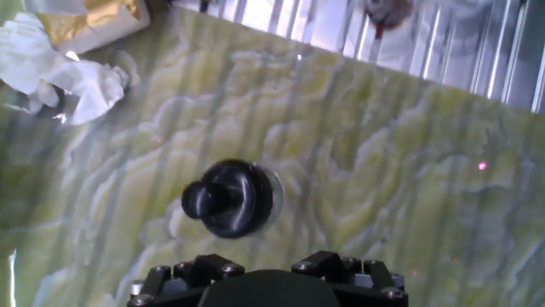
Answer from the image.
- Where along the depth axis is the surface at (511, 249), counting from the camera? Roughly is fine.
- 44 cm
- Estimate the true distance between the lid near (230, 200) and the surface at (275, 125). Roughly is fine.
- 15 cm
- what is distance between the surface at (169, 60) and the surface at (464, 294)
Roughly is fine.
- 42 cm
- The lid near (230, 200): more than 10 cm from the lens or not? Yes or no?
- Yes
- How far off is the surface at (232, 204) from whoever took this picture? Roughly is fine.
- 30 cm
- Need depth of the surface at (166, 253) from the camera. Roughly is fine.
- 41 cm
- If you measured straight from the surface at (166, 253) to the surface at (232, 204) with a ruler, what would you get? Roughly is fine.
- 16 cm
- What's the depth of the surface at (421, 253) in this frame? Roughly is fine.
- 43 cm
